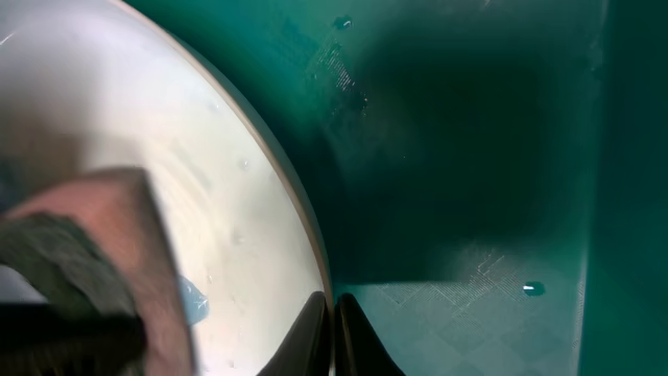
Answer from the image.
Does the spot at pixel column 387, row 46 fall at a range of less than 4.5 cm from the camera?
A. Yes B. No
Answer:
B. No
closer to camera: the spot at pixel column 624, row 121 or the spot at pixel column 338, row 269?
A. the spot at pixel column 624, row 121 B. the spot at pixel column 338, row 269
Answer:
A. the spot at pixel column 624, row 121
distance camera the spot at pixel column 578, row 201
A. 14.0 cm B. 7.9 cm C. 43.9 cm D. 24.8 cm
Answer:
B. 7.9 cm
How far from the camera would you say the spot at pixel column 375, row 341 is?
A. 22.3 cm B. 12.1 cm C. 6.6 cm D. 41.1 cm
Answer:
C. 6.6 cm
Report the depth value at the spot at pixel column 454, row 301.
A. 5.8 cm B. 9.7 cm
Answer:
B. 9.7 cm
